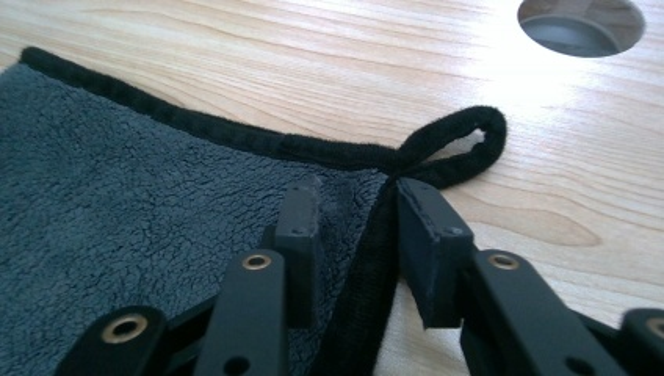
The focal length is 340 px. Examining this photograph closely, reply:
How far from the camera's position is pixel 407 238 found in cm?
8.6

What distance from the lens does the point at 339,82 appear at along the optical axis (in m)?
0.151

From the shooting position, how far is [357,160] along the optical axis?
0.105 m

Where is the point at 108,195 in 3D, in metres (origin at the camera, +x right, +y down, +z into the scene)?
(-0.077, 0.003, 0.116)

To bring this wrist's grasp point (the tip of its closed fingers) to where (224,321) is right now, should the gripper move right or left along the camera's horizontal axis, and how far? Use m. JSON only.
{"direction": "left", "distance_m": 0.026}

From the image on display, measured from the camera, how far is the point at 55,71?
168 millimetres

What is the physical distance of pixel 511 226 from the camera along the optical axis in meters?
0.111

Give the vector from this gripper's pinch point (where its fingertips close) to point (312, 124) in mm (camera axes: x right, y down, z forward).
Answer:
(-17, -33, 28)

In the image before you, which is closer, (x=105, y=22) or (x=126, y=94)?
(x=126, y=94)

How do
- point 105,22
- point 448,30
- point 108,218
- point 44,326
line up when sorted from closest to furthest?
point 44,326 < point 108,218 < point 448,30 < point 105,22

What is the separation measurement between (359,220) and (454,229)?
0.096 ft

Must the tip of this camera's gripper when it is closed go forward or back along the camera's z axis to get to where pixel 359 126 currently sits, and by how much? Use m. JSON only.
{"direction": "forward", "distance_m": 0.025}

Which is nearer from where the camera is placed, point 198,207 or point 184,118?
point 198,207

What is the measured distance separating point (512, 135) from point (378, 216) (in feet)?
0.230

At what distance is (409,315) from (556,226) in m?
0.059

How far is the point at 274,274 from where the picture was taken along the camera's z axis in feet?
0.214

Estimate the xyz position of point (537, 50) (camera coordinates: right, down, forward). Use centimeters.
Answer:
(9.0, -5.9, 14.7)

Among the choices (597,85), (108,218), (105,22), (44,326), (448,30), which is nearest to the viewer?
(44,326)

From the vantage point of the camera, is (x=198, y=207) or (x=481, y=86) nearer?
(x=198, y=207)

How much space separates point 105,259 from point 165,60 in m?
0.114

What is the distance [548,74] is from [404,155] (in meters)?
0.085

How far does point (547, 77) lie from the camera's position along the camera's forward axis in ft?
0.457

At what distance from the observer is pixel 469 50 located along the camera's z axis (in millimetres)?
151

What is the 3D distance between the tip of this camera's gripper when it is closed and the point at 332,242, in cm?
2.2

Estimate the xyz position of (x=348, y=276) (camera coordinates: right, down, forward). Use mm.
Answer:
(4, 23, 89)

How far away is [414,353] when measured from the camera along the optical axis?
0.097 m

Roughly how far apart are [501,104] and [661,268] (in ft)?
0.241
